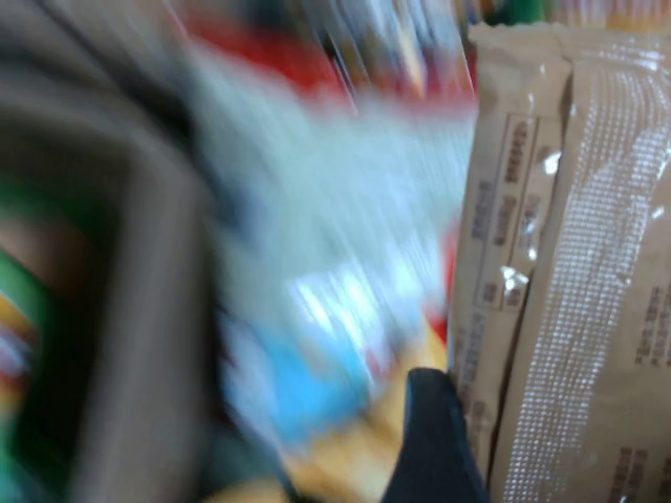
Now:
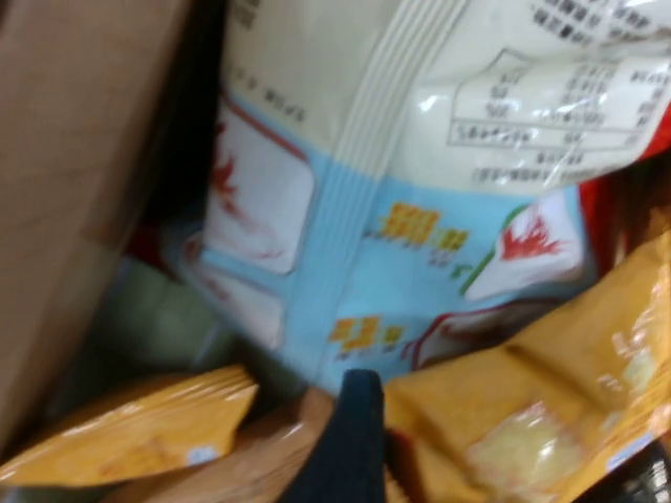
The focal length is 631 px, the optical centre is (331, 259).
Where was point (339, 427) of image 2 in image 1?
on the gripper
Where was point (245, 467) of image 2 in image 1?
out of view
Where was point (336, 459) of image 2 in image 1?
on the gripper
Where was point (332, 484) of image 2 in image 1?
on the gripper
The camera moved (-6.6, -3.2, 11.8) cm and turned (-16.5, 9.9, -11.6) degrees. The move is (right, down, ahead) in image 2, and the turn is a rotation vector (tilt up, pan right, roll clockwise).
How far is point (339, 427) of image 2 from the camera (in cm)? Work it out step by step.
Same point in image 1: it moves with the camera, so can't triangulate
Depth by eye ≈ 8.9 cm
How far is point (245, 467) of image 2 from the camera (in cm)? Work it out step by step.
Same point in image 1: out of view, so can't triangulate
Depth by eye ≈ 21.9 cm
